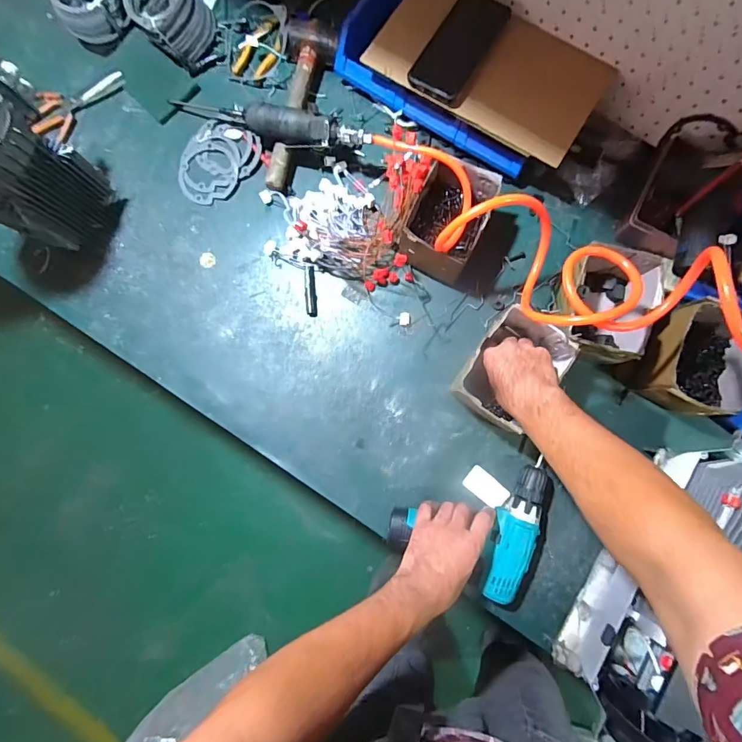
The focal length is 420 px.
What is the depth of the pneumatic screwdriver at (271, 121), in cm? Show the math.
Opposite edges: (172, 102), (371, 144)
True span across the view: about 30.8 cm
Apparent span = sqrt((371 - 172)^2 + (144 - 102)^2) = 203 px
Distance from the camera = focal length * true span / apparent span = 420 * 30.8 / 203 = 63.7 cm
